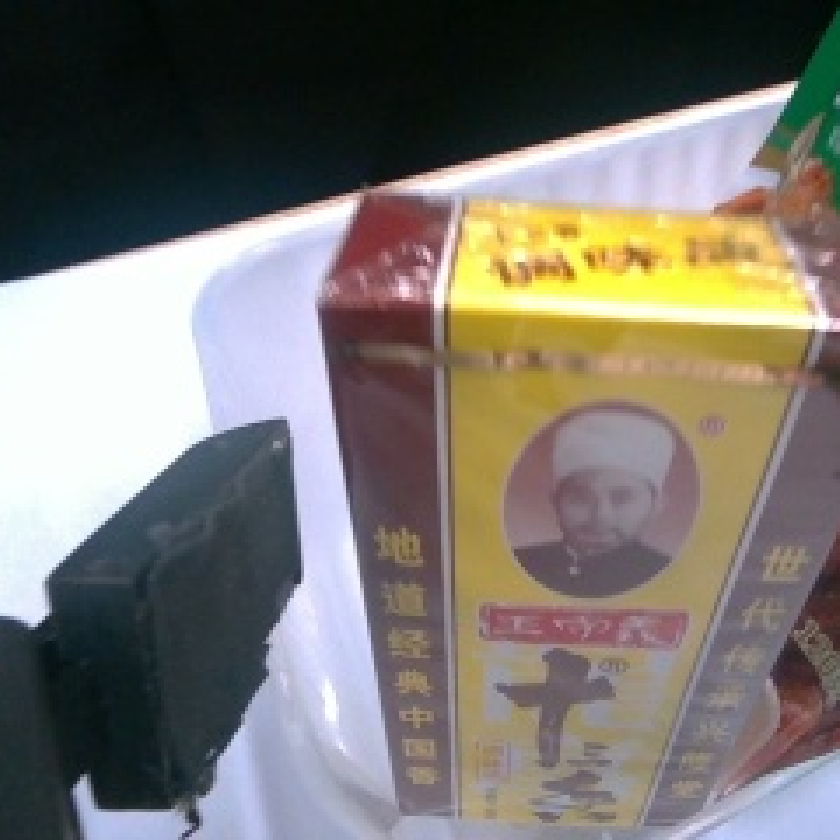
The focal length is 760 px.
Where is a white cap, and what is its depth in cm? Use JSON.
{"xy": [610, 439], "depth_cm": 8.5}
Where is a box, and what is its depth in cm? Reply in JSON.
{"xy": [621, 376], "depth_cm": 8.4}
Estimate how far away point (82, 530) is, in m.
0.241
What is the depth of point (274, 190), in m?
1.164
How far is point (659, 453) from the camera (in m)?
0.082
